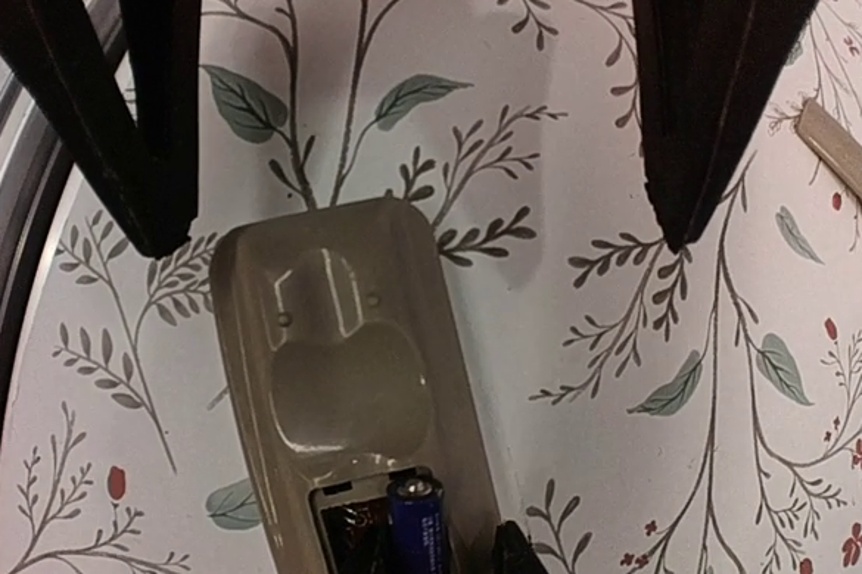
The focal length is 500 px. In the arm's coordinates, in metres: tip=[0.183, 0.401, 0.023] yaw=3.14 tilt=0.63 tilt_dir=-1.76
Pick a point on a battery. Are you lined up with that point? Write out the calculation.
Battery: pixel (416, 498)
Where the gripper would land if lowered straight down: (439, 542)
Offset right in the image ≈ -0.006 m
Offset up in the image ≈ 0.013 m
Image right, in the arm's axes = (cos(yaw), sin(yaw)) = (cos(3.14), sin(3.14)) = (-1.000, 0.002)
Image up, in the arm's axes = (-sin(yaw), cos(yaw)) = (-0.002, -1.000)
Move = offset right × image right + offset up × image up = -0.006 × (-1.000, 0.002) + 0.013 × (-0.002, -1.000) = (0.006, -0.013) m
Target = tip + move = (0.183, 0.401) + (0.006, -0.013) = (0.189, 0.388) m
Distance to move = √(0.006² + (-0.013)²) = 0.014 m
Lined up (within 0.02 m)? 0.014 < 0.02, so yes
